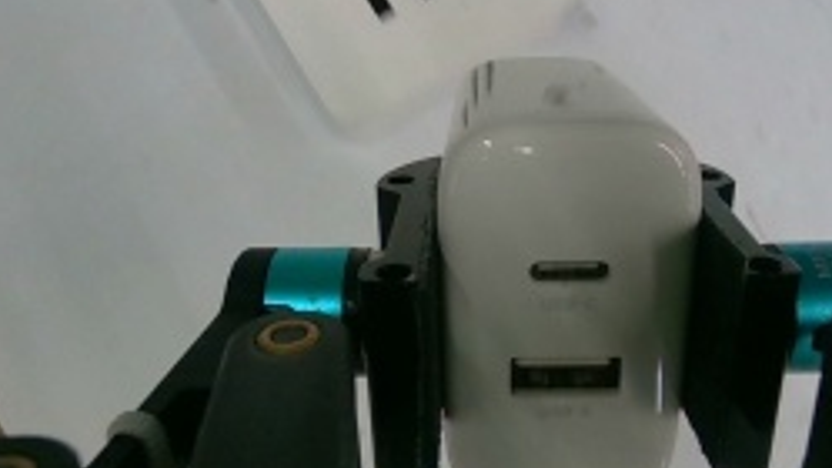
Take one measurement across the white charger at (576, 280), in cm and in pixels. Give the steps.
Real span ~ 3.2 cm
Edge pixels: (446, 280), (689, 280)
Span in the image = 689 - 446 = 243 px
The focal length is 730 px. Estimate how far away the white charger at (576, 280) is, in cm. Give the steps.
Distance = focal length * real span / span in the image = 730 * 3.2 / 243 = 9.6 cm
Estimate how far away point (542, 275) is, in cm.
9.2
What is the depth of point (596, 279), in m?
0.093
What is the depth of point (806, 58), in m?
0.255
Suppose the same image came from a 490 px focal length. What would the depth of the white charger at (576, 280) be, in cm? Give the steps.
Distance = focal length * real span / span in the image = 490 * 3.2 / 243 = 6.5 cm
